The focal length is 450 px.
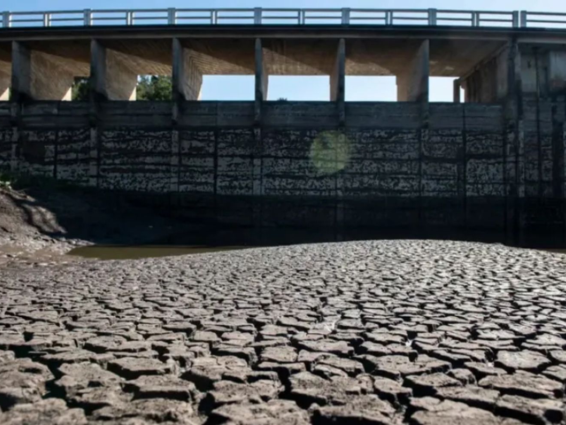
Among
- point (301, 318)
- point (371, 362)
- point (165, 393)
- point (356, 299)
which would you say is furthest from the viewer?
point (356, 299)

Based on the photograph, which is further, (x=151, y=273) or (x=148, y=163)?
(x=148, y=163)

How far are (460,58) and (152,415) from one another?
23.3 m

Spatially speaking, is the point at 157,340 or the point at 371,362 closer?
the point at 371,362

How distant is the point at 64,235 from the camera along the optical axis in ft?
46.0

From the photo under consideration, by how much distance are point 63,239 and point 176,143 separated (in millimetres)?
7418

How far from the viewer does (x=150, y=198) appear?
1967 centimetres

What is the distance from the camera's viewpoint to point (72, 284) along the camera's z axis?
5803 mm

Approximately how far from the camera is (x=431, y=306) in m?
4.20

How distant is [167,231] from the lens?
17667 mm

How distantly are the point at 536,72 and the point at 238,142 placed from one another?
13.7 m

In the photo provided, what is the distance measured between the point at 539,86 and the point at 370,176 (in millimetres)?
8687

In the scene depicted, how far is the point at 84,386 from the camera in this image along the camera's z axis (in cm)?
232

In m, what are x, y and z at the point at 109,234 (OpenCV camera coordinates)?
(-5.79, 0.72, 15.18)

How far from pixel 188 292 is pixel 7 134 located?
19030 millimetres

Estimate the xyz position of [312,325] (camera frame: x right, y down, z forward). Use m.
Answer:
(0.23, 0.89, 3.58)

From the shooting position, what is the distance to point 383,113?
1965 cm

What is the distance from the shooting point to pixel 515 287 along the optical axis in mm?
5251

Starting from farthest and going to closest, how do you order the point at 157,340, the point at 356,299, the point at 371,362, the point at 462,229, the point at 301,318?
the point at 462,229, the point at 356,299, the point at 301,318, the point at 157,340, the point at 371,362

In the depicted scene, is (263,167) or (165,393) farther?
(263,167)

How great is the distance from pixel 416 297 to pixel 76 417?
353cm

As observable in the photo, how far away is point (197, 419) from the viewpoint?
1971 mm

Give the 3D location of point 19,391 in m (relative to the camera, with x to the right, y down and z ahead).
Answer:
(-1.28, 0.87, 2.22)
